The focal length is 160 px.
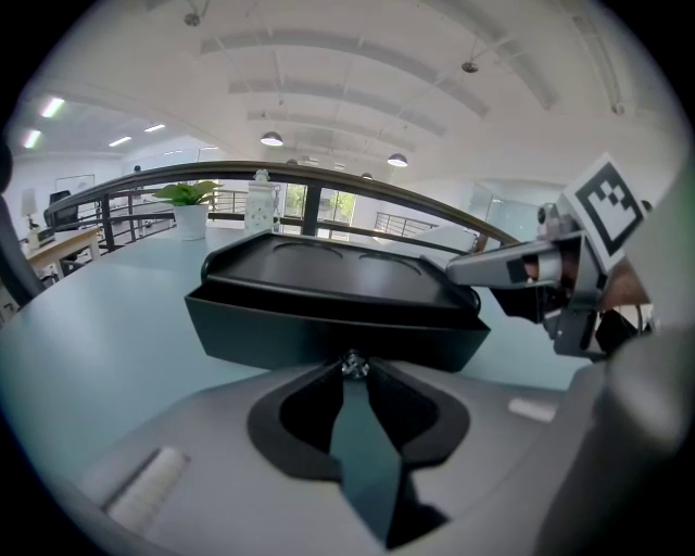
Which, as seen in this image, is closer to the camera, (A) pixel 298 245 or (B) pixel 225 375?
(B) pixel 225 375

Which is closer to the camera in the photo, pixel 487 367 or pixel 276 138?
pixel 487 367

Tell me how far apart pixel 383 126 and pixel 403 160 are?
1337mm

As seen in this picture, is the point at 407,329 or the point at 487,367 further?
the point at 487,367

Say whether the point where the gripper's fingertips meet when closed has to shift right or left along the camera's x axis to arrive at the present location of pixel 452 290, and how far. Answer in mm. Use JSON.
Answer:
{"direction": "right", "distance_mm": 95}

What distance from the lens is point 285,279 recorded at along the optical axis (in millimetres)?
127

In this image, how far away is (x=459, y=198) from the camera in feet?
10.811

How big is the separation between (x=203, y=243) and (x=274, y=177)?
1.332ft

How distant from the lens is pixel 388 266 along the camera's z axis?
0.622 feet

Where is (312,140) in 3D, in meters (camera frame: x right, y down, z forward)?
(-1.288, -4.330, 4.256)

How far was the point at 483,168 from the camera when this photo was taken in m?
2.563

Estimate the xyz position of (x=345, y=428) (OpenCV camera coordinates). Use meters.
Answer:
(-0.005, 0.107, 0.090)

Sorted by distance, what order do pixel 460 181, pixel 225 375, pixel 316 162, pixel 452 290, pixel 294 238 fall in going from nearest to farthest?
1. pixel 225 375
2. pixel 452 290
3. pixel 294 238
4. pixel 460 181
5. pixel 316 162

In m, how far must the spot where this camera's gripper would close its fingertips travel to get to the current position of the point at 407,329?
0.036

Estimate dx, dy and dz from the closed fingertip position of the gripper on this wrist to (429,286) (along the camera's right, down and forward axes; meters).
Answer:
(0.069, -0.043, 0.045)

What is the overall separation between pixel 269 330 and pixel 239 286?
0.039 meters

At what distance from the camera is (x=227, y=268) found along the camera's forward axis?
11.2 centimetres

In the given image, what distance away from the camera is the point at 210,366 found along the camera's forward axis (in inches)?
4.07

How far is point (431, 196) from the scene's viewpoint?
4.036 m

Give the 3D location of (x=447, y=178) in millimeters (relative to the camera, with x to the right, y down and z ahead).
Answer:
(2442, -2508, 3484)

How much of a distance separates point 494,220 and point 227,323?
565.4 cm

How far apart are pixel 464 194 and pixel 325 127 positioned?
4.171m

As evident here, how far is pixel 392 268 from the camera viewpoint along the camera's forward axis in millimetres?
184

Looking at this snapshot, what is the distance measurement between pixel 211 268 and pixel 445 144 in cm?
537.0

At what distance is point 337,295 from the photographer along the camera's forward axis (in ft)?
0.411

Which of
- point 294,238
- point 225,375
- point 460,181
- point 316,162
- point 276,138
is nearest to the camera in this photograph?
point 225,375

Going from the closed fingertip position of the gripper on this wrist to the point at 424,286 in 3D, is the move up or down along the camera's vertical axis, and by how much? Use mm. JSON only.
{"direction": "up", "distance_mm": 44}
